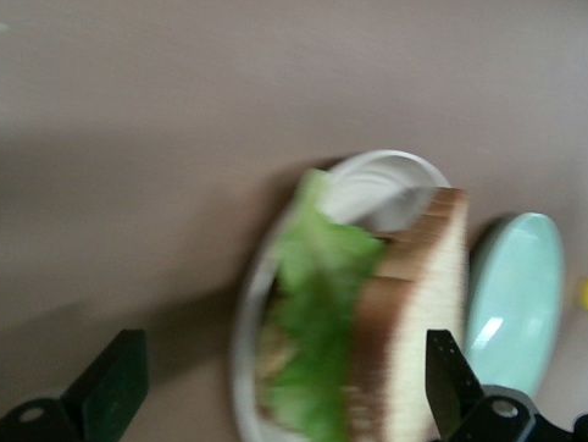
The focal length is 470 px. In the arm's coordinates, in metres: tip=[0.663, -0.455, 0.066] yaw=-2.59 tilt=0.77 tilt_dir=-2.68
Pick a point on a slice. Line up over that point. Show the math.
Slice: pixel (412, 294)
Where the gripper would land: (183, 280)
Gap right in the image ≈ 0.068 m
Gap up in the image ≈ -0.006 m
Image right, in the arm's axes = (cos(yaw), sin(yaw)) = (cos(-2.59), sin(-2.59)) = (-0.852, -0.524)
Image up, in the arm's axes = (-sin(yaw), cos(yaw)) = (0.524, -0.852)
Move = gap right × image right + gap up × image up = 0.068 × (-0.852, -0.524) + (-0.006) × (0.524, -0.852) = (-0.061, -0.031) m
Goal = tip + move = (0.663, -0.455) + (-0.061, -0.031) = (0.602, -0.486) m
Length of the move = √((-0.061)² + (-0.031)²) = 0.068 m
Lined up to begin with (within 0.02 m)? 0.068 ≥ 0.02, so no
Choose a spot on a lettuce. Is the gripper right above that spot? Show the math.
Lettuce: pixel (326, 259)
Where the gripper would land: (183, 280)
Gap right in the image ≈ 0.054 m
Gap up in the image ≈ 0.006 m
Image right, in the arm's axes = (cos(yaw), sin(yaw)) = (cos(-2.59), sin(-2.59)) = (-0.852, -0.524)
Image up, in the arm's axes = (-sin(yaw), cos(yaw)) = (0.524, -0.852)
Move = gap right × image right + gap up × image up = 0.054 × (-0.852, -0.524) + 0.006 × (0.524, -0.852) = (-0.043, -0.033) m
Goal = tip + move = (0.663, -0.455) + (-0.043, -0.033) = (0.620, -0.488) m
Length of the move = √((-0.043)² + (-0.033)²) = 0.054 m
Lined up (within 0.02 m)? 0.054 ≥ 0.02, so no
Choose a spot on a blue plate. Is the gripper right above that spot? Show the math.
Blue plate: pixel (515, 288)
Where the gripper would land: (183, 280)
Gap right in the image ≈ 0.349 m
Gap up in the image ≈ -0.115 m
Image right, in the arm's axes = (cos(yaw), sin(yaw)) = (cos(-2.59), sin(-2.59)) = (-0.852, -0.524)
Image up, in the arm's axes = (-sin(yaw), cos(yaw)) = (0.524, -0.852)
Move = gap right × image right + gap up × image up = 0.349 × (-0.852, -0.524) + (-0.115) × (0.524, -0.852) = (-0.358, -0.085) m
Goal = tip + move = (0.663, -0.455) + (-0.358, -0.085) = (0.305, -0.540) m
Length of the move = √((-0.358)² + (-0.085)²) = 0.368 m
Lined up (within 0.02 m)? 0.368 ≥ 0.02, so no
